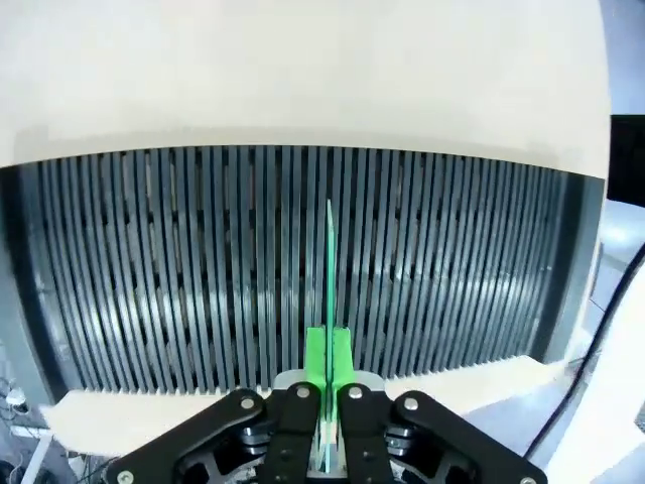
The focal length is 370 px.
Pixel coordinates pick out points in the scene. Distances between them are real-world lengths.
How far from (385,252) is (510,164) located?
0.120 meters

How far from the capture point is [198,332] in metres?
0.237

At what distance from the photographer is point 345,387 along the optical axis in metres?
0.107

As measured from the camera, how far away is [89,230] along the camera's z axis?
197 mm

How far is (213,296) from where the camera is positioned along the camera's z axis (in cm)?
22.9

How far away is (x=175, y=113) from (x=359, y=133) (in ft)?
0.403

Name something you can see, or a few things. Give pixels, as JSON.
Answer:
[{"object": "BCB", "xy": [330, 262]}]

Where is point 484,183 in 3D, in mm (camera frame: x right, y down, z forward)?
(119, -51, 244)

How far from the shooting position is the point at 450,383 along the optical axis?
324 millimetres

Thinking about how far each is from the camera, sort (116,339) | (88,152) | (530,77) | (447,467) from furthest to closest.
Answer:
(530,77) > (116,339) > (88,152) > (447,467)

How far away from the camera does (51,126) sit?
0.187 meters

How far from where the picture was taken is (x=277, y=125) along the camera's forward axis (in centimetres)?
22.3

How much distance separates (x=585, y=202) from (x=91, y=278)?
1.251ft

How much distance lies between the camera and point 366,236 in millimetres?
239

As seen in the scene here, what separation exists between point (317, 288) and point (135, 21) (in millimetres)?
223

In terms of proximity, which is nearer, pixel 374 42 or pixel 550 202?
pixel 374 42

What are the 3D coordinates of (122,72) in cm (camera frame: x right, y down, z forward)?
(-13.1, -11.7, 18.9)

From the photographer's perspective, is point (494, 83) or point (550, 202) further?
point (550, 202)
